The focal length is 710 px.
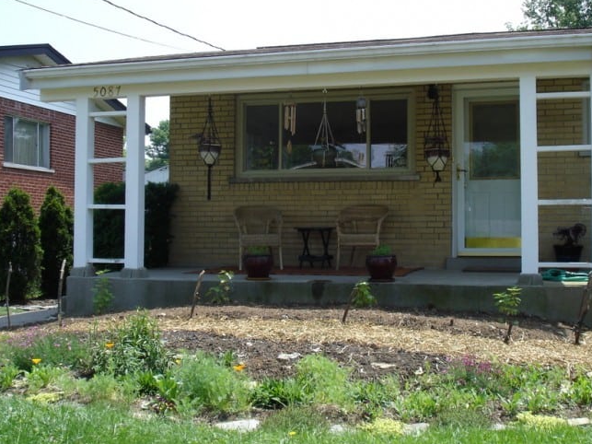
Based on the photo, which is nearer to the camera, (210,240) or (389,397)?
(389,397)

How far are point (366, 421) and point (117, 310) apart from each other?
515cm

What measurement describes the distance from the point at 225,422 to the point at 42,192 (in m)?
15.8

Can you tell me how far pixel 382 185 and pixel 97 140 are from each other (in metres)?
13.1

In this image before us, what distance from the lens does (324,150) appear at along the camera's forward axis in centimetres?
1062

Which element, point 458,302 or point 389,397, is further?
point 458,302

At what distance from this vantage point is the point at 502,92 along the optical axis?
998 cm

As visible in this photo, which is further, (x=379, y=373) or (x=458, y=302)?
(x=458, y=302)

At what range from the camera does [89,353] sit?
217 inches

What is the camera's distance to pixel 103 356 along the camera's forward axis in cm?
536

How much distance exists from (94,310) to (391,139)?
15.6 feet

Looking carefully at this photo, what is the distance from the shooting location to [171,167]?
11241 mm

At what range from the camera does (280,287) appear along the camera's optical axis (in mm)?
8350

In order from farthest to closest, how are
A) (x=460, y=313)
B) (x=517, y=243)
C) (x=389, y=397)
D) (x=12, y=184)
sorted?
(x=12, y=184) > (x=517, y=243) > (x=460, y=313) > (x=389, y=397)

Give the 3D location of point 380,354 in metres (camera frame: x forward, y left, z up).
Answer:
(5.56, -0.66, -1.03)

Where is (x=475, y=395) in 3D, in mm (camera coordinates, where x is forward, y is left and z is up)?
(4451, -1125, -1088)

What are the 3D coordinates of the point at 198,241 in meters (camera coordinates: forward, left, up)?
(11.01, 1.50, -0.30)

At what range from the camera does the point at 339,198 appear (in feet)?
34.0

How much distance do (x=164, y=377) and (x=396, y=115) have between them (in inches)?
254

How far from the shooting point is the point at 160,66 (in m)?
8.61

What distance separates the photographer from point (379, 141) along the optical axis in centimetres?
1040

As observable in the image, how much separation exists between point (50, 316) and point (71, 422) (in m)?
5.68

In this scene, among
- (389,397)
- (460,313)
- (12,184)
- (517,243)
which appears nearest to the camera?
(389,397)
